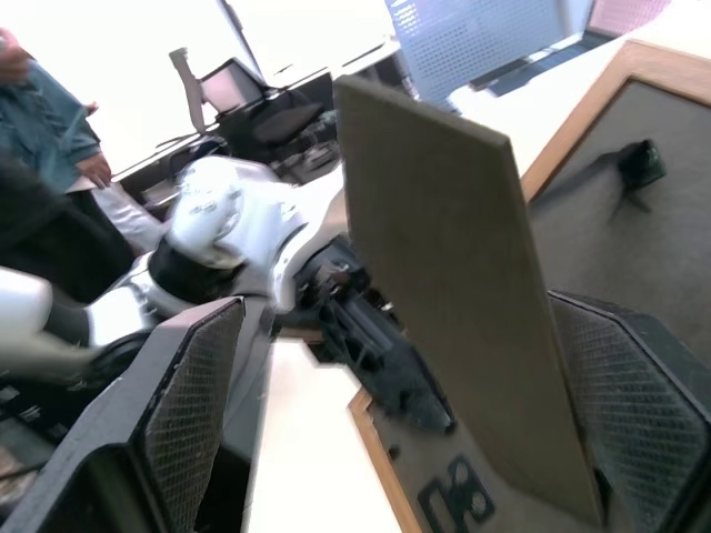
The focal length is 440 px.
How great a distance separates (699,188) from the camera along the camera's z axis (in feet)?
0.469

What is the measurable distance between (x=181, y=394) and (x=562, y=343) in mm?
76

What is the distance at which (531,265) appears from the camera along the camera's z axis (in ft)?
0.277

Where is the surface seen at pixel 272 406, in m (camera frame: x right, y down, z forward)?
(-0.066, 0.121, 0.376)

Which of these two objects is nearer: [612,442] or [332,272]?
[612,442]

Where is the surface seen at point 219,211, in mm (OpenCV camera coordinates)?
(-78, -33, 262)

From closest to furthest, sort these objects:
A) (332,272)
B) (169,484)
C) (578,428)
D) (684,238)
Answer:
(169,484) < (578,428) < (684,238) < (332,272)

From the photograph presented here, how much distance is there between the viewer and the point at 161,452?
6.2 centimetres

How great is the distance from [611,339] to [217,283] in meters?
0.278

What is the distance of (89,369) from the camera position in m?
0.321

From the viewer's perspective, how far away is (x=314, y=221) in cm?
22.1

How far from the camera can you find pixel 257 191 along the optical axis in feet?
0.858

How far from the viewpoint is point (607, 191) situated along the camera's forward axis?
6.29 inches

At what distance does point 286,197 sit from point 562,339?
0.613ft

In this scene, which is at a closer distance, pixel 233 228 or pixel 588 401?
pixel 588 401

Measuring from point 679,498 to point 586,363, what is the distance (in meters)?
0.026

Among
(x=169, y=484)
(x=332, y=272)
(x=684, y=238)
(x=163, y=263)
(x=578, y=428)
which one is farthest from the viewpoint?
(x=163, y=263)

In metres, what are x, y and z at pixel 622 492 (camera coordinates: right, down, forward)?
(0.047, 0.039, 0.075)

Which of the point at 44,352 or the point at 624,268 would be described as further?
the point at 44,352

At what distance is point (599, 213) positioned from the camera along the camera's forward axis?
0.527 feet

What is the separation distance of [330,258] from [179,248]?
0.125 metres

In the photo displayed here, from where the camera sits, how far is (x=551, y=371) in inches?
3.62
